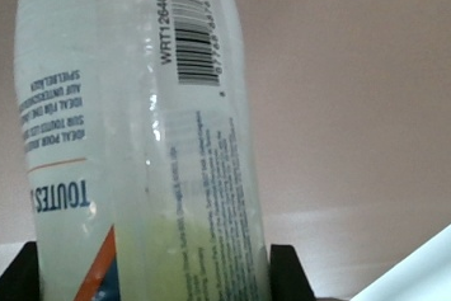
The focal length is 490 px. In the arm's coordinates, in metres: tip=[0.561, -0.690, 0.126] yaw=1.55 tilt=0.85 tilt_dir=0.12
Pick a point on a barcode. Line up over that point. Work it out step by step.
Barcode: pixel (196, 40)
Spot straight below the gripper: (122, 8)
Gap right in the picture ≈ 0.020 m
Gap up in the picture ≈ 0.069 m (as if seen from straight overhead; perspective puts the point's pixel below the landing spot)
Picture right, in the arm's axes = (cos(yaw), sin(yaw)) = (cos(1.55), sin(1.55)) = (0.021, 1.000)
Picture up, in the arm's axes = (-sin(yaw), cos(yaw)) = (-1.000, 0.021)
Move = gap right * picture right + gap up * picture up = 0.020 * (0.021, 1.000) + 0.069 * (-1.000, 0.021) = (-0.069, 0.021) m
Goal = tip + move = (0.561, -0.690) + (-0.069, 0.021) = (0.492, -0.669) m
Distance to move = sqrt((-0.069)^2 + 0.021^2) = 0.072 m
Lined up before the move (within 0.02 m)? 0.072 >= 0.02, so no
